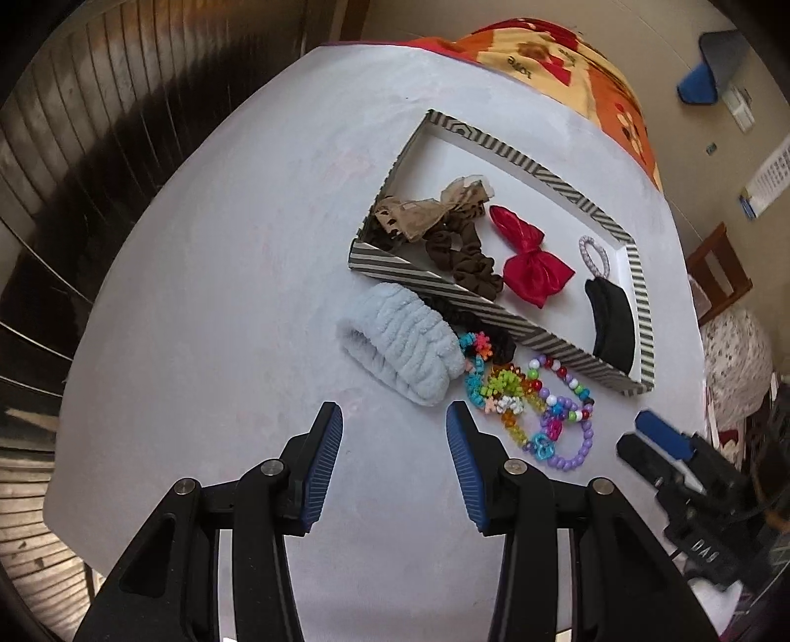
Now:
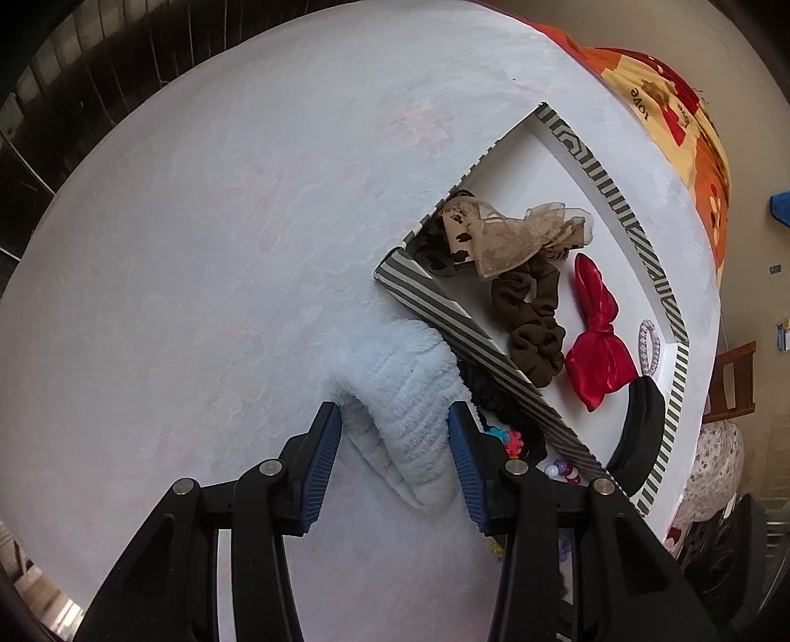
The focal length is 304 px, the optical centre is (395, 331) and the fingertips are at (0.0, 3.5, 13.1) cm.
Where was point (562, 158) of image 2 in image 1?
[461, 143]
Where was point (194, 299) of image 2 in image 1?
[240, 315]
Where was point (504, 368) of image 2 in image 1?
[458, 295]
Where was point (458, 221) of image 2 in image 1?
[386, 214]
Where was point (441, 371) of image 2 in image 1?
[404, 303]
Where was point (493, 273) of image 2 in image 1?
[417, 236]
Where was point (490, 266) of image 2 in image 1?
[414, 232]
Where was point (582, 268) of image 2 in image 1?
[496, 214]
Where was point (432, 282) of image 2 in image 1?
[385, 254]
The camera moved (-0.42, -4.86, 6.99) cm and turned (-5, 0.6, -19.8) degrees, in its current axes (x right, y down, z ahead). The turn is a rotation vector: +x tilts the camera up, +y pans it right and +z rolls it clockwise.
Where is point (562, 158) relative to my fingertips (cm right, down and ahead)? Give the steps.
Match in image 1: (461, 143)
Lens distortion: too large to triangulate
Estimated depth ≈ 21.9 cm
Right of the camera ≈ 15.7 cm
Down from the camera ≈ -16.1 cm
From the fingertips = (right, down, depth) − fingertips = (15.7, -16.1, 21.9) − (0.0, 3.5, 13.1) = (15.7, -19.6, 8.8) cm
Between the fingers? no
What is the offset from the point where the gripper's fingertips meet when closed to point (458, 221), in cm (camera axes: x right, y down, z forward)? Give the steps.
Match in image 1: (386, 214)
Lens distortion: too large to triangulate
Estimated depth ≈ 12.3 cm
Right of the camera ≈ 2.7 cm
Down from the camera ≈ -4.7 cm
From the fingertips = (right, down, depth) − fingertips = (2.7, -4.7, 12.3) − (0.0, 3.5, 13.1) = (2.7, -8.2, -0.8) cm
Between the fingers? no
